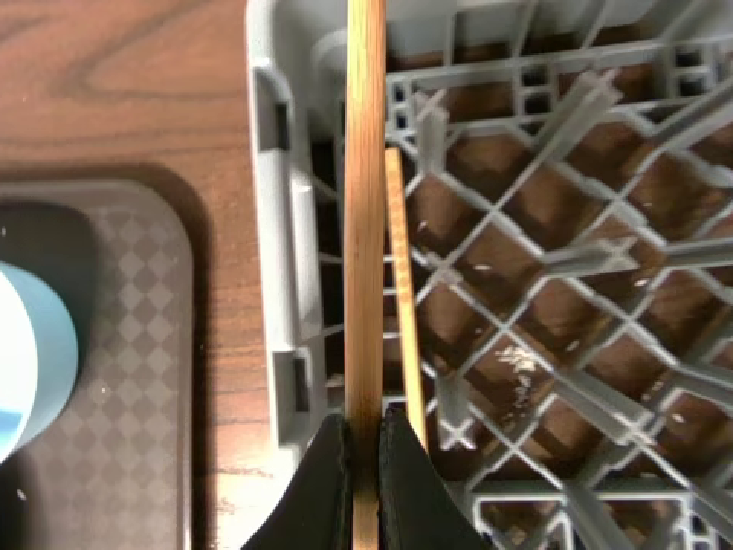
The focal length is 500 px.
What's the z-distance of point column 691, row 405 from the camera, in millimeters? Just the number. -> 232
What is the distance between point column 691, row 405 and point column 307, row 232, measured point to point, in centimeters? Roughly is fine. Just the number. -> 19
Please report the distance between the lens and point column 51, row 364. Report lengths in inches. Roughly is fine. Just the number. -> 9
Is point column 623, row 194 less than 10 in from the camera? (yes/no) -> yes
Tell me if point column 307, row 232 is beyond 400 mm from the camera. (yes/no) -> no
